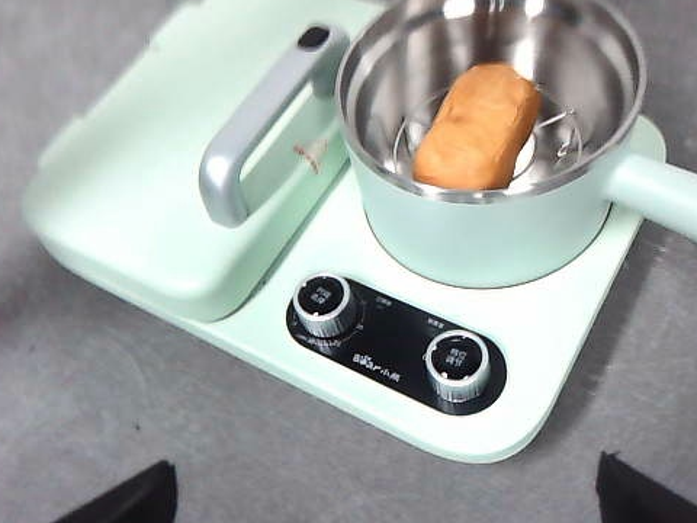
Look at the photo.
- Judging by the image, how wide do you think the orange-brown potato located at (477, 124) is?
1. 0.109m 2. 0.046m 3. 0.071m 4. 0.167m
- 2
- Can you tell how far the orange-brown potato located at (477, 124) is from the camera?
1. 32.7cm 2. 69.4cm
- 1
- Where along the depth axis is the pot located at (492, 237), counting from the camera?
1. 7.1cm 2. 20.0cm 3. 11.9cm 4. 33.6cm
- 4
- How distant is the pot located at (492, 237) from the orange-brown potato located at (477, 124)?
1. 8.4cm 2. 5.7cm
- 2
